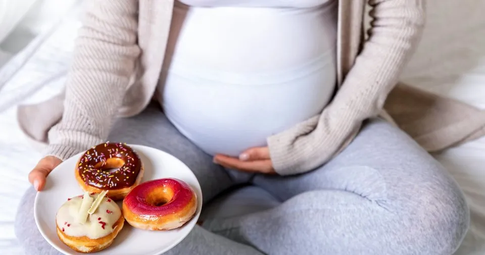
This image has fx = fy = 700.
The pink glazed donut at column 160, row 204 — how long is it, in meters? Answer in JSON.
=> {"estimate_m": 0.090}
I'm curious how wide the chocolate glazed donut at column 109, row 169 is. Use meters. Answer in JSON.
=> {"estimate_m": 0.087}
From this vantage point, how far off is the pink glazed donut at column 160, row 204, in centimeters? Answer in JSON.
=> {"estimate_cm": 88.6}
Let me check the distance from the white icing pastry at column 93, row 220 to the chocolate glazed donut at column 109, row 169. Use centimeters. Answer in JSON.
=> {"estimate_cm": 11.8}
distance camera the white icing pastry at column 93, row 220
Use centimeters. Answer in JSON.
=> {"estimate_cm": 82.9}
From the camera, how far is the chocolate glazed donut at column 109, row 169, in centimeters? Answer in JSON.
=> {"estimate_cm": 93.4}
